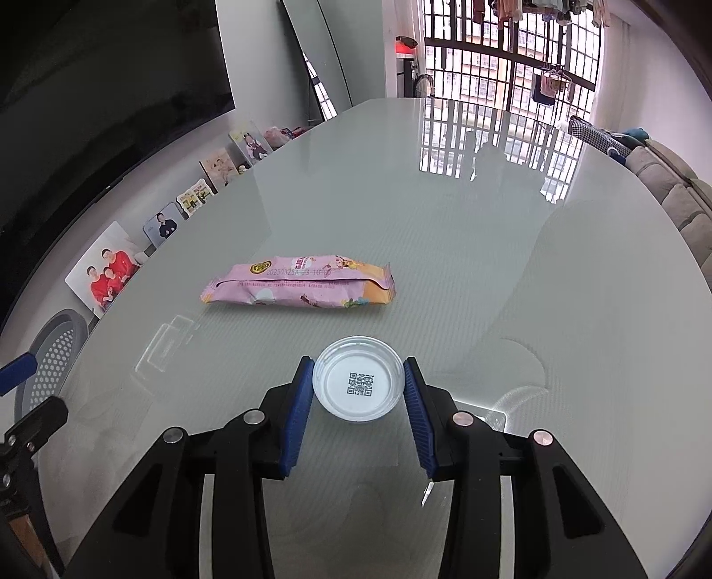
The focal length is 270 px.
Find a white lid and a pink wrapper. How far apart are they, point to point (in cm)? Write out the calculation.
White lid: pixel (359, 374), depth ≈ 11.9 cm
Pink wrapper: pixel (322, 280), depth ≈ 17.1 cm
Offset in the image plane ≈ 5.1 cm
Depth offset = 17.1 − 11.9 = 5.2 cm
Total distance = √(offset in the image plane² + depth offset²) = √(5.1² + 5.2²) = 7.3 cm
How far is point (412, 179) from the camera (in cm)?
28.6
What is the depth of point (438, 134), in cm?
39.7
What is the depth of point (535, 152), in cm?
36.8
